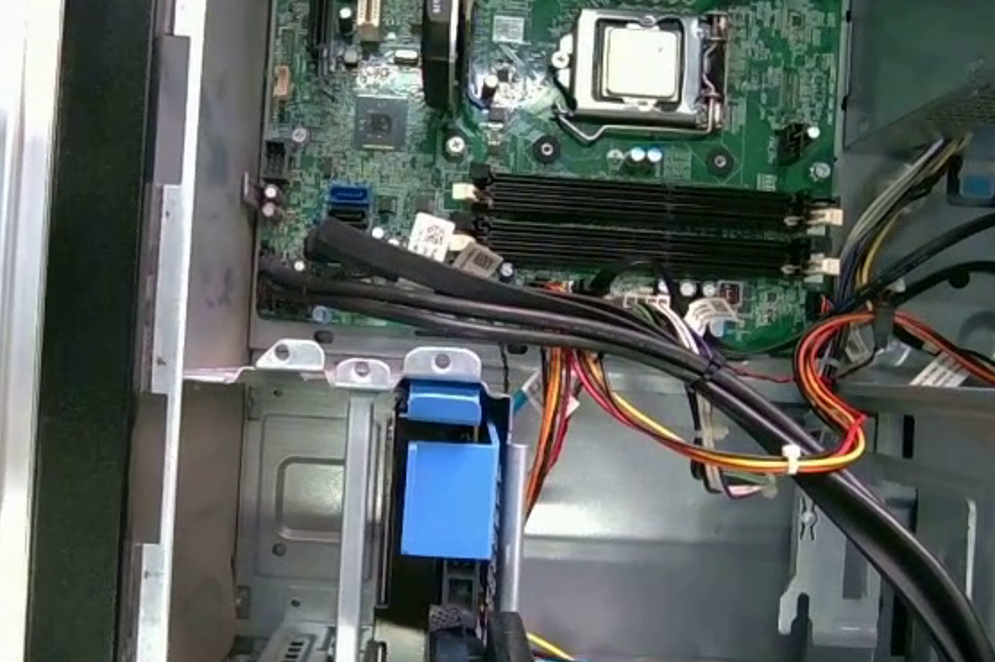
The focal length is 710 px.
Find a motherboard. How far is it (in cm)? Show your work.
Pixel: (571, 104)
Edge pixels: (267, 106), (837, 139)
Size in pixels = sqrt((837 - 267)**2 + (139 - 106)**2) = 571 px
Real size ~ 24.7 cm
Distance = focal length * real size / size in pixels = 710 * 24.7 / 571 = 30.7 cm
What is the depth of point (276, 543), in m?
0.312
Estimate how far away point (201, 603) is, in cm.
25.2
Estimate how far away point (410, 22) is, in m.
0.300
